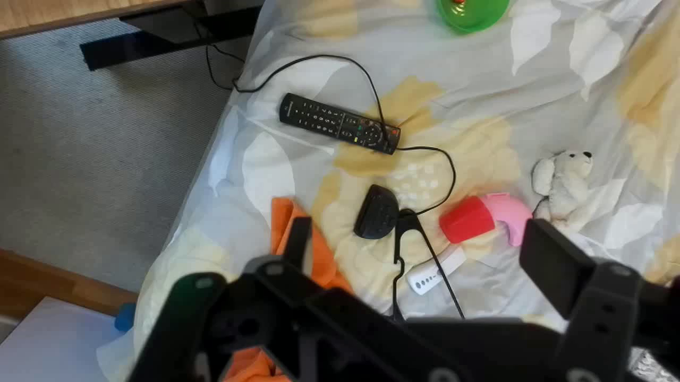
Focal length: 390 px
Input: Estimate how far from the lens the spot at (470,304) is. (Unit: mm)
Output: 844 mm
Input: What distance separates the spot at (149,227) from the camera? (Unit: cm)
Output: 137.7 cm
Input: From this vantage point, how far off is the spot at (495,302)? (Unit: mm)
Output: 855 mm
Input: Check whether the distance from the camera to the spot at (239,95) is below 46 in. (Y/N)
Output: Y
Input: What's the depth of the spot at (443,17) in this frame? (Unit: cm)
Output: 67.1 cm
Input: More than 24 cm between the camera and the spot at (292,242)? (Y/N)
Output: N
